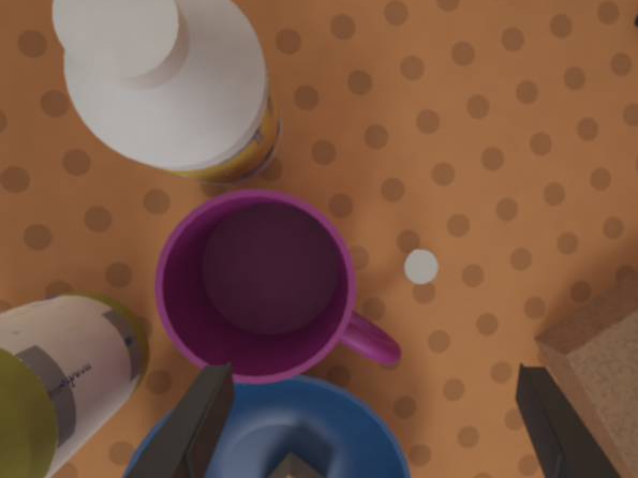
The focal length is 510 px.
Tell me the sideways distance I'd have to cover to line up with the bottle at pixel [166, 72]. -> Maybe 5.6 centimetres left.
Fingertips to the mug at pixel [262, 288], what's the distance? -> About 15.1 centimetres straight-line.
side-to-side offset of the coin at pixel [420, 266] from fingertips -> For the coin at pixel [420, 266]: 2.6 centimetres right.
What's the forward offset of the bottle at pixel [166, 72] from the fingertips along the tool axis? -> About 2.3 centimetres along the axis.
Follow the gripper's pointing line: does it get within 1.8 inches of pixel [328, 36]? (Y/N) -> N
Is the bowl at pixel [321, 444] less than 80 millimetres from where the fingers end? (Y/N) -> N
